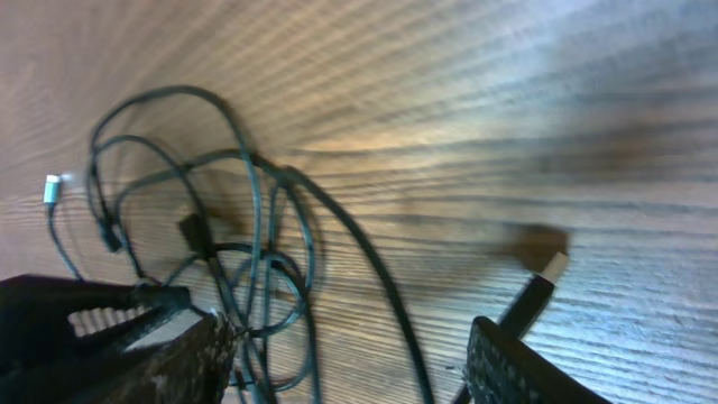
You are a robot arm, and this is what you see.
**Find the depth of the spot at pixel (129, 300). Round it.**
approximately 19 centimetres

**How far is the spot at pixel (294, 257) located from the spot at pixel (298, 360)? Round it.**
approximately 7 centimetres

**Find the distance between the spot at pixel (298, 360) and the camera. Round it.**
approximately 23 centimetres

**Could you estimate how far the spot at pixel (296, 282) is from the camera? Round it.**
approximately 21 centimetres

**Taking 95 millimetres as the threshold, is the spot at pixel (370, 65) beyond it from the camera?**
yes

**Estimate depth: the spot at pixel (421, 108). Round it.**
approximately 15 centimetres

